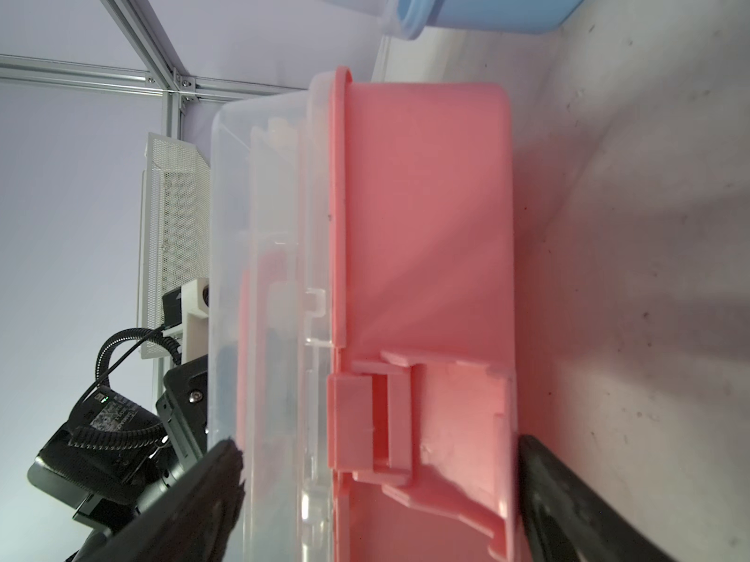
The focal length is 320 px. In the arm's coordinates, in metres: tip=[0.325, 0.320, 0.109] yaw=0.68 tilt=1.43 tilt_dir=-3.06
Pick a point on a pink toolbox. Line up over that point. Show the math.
Pink toolbox: pixel (363, 311)
Going straight down, the gripper lands at: (638, 440)
Gap right in the image ≈ 0.008 m (measured in the arm's xy plane; from this camera angle, the point appears left of the landing spot)
Gap up in the image ≈ 0.040 m
Image right, in the arm's axes = (cos(yaw), sin(yaw)) = (cos(0.68), sin(0.68)) = (0.778, 0.629)
Image up, in the arm's axes = (-sin(yaw), cos(yaw)) = (-0.629, 0.778)
Move = gap right · image right + gap up · image up = 0.008 · (0.778, 0.629) + 0.040 · (-0.629, 0.778) = (-0.019, 0.036) m
New position = tip + move = (0.325, 0.320) + (-0.019, 0.036) = (0.306, 0.356) m
Length of the move = √((-0.019)² + 0.036²) = 0.041 m
Lined up to begin with (within 0.02 m)? 0.041 ≥ 0.02, so no
